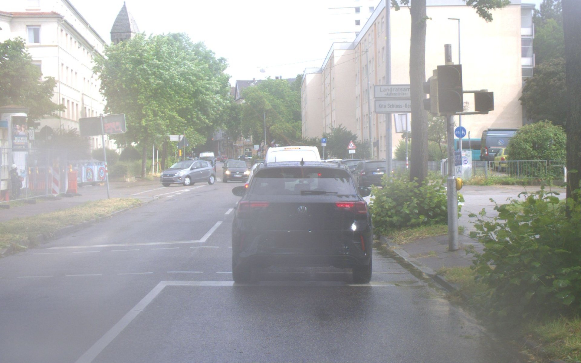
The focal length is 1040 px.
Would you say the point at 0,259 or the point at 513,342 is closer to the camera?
the point at 513,342

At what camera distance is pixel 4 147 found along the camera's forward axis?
132 ft

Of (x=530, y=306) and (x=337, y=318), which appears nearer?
(x=530, y=306)

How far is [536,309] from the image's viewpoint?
8.95 metres

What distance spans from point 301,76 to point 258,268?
47.7 ft

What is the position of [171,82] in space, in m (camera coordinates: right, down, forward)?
(-8.37, -6.77, 74.27)

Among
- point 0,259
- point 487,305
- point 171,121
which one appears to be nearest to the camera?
point 487,305

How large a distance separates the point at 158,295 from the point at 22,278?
10.9 feet

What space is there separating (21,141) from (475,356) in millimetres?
43006

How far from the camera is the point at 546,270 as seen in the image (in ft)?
29.1

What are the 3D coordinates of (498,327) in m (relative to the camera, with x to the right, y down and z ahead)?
(1.93, 1.37, 9.53)

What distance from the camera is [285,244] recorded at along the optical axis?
39.2 ft

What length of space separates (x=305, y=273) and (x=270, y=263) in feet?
1.45

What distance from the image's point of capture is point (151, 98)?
74.8m

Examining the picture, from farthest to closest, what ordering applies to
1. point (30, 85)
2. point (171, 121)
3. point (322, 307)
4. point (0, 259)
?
point (171, 121) → point (30, 85) → point (0, 259) → point (322, 307)

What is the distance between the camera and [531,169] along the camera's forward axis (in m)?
47.2

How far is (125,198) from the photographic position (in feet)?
126

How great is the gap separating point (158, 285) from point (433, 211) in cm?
856

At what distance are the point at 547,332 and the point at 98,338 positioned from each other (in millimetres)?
3875

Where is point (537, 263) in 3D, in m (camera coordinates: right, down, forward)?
(2.14, 0.73, 8.91)

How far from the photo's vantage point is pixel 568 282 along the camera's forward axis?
29.0 feet

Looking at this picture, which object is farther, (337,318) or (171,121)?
(171,121)

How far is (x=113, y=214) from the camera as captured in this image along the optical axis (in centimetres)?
3001
